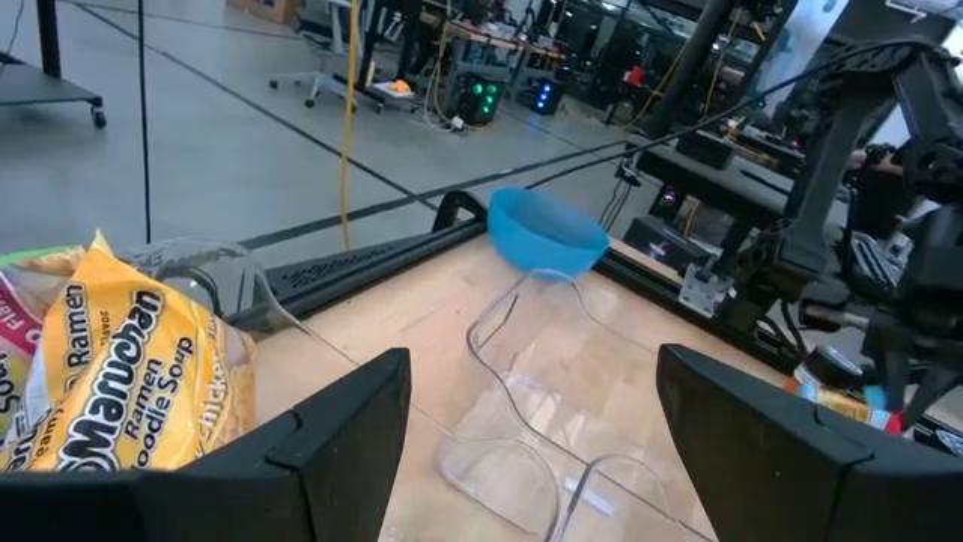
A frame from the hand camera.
- What direction, left or right, puts the gripper in line with the packet at pixel (139, 398)?
(1) right
(2) left
- (2)
- Is the packet at pixel (139, 398) beyond where the jaws end up after a 3 centimeters advance along their pointing direction?
(1) Yes
(2) No
- (1)
- I want to point straight at the packet at pixel (139, 398). In my camera view, up or down?
(1) up
(2) down
- (2)
